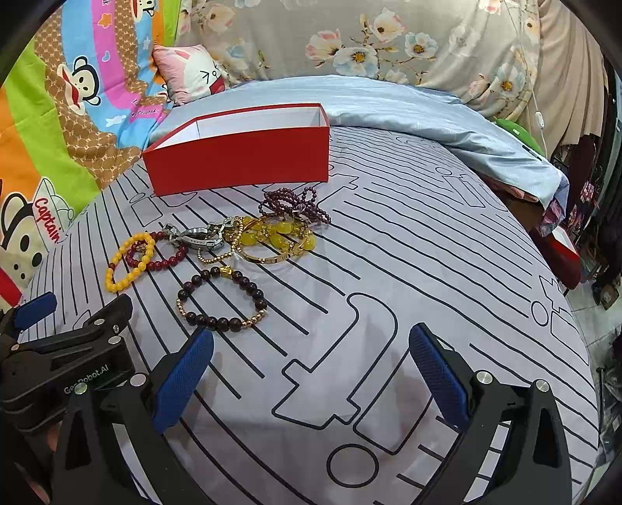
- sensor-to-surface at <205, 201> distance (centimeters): 24
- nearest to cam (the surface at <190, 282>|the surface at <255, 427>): surface at <255, 427>
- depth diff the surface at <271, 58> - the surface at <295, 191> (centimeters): 61
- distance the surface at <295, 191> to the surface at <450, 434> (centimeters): 25
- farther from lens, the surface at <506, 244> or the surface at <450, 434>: surface at <506, 244>
